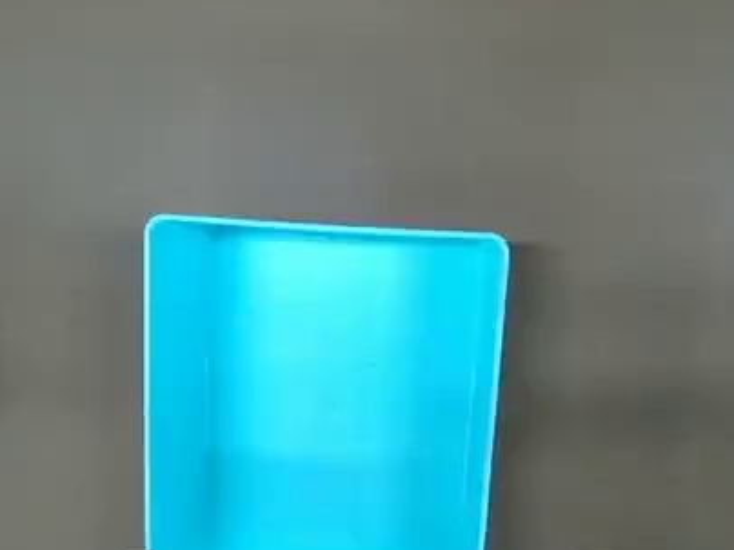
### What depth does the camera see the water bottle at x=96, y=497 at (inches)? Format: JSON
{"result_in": null}

### Let me know the depth of the tray at x=326, y=436. Report lengths in inches. Format: JSON
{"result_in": 22.7}

